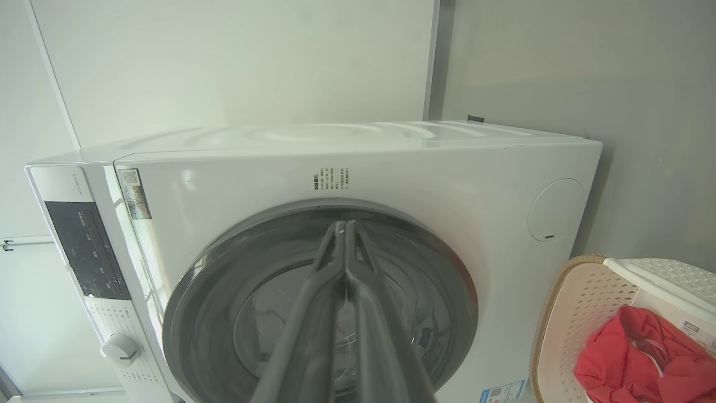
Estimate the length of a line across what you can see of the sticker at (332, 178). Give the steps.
Real span ≈ 4.9 cm
Endpoints: (312, 178), (349, 178)
Span in pixels = 349 - 312 = 37 px
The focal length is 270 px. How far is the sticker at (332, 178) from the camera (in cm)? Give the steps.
Distance from the camera = focal length · real span / span in pixels = 270 · 4.9 / 37 = 35.8 cm
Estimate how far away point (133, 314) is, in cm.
42.7
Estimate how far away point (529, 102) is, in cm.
61.6
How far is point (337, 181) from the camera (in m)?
0.378
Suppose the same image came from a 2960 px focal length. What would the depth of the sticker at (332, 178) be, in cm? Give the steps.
Distance from the camera = focal length · real span / span in pixels = 2960 · 4.9 / 37 = 392.0 cm
